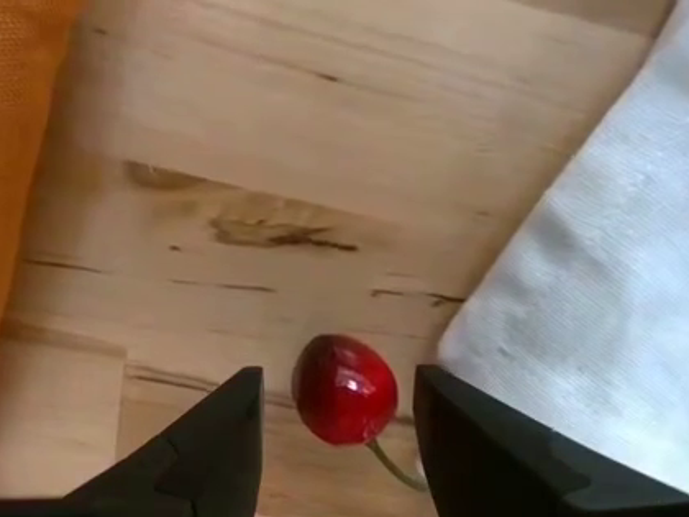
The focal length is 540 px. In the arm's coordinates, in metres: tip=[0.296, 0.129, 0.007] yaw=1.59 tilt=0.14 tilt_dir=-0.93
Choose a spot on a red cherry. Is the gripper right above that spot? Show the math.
Red cherry: pixel (345, 389)
Spot straight below the gripper: (348, 375)
Offset right in the image ≈ 0.000 m
Offset up in the image ≈ -0.003 m
Image right, in the arm's axes = (cos(yaw), sin(yaw)) = (cos(1.59), sin(1.59)) = (-0.019, 1.000)
Image up, in the arm's axes = (-sin(yaw), cos(yaw)) = (-1.000, -0.019)
Move = offset right × image right + offset up × image up = 0.000 × (-0.019, 1.000) + (-0.003) × (-1.000, -0.019) = (0.003, 0.000) m
New position = tip + move = (0.296, 0.129) + (0.003, 0.000) = (0.299, 0.129) m
Distance to move = √(0.003² + 0.000²) = 0.003 m
Lined up (within 0.02 m)? 0.003 < 0.02, so yes
